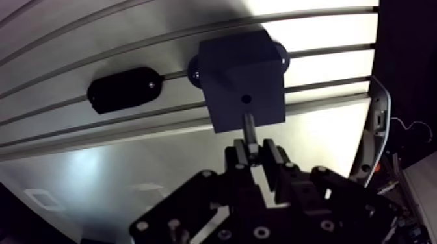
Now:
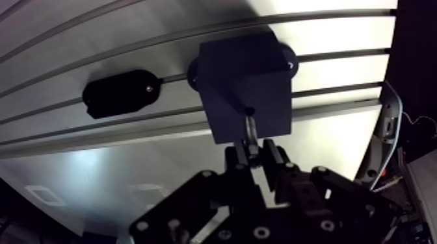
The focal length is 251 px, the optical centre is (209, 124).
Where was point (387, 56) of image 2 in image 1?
[372, 50]
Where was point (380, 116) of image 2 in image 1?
[369, 109]
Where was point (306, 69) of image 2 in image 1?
[297, 65]
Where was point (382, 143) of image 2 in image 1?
[373, 136]
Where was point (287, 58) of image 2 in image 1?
[280, 54]
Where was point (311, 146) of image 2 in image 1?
[305, 141]
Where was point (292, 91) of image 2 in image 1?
[285, 85]
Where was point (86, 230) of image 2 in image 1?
[84, 236]
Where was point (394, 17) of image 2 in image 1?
[377, 14]
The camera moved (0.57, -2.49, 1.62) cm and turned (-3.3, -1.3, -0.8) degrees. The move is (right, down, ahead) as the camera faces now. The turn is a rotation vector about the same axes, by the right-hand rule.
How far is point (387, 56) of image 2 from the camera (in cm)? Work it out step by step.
Match in image 1: (372, 50)
Lens distortion: too large to triangulate
Estimated depth ≈ 23.3 cm
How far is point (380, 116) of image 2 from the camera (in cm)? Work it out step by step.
Match in image 1: (369, 109)
Lens distortion: too large to triangulate
Estimated depth ≈ 29.6 cm
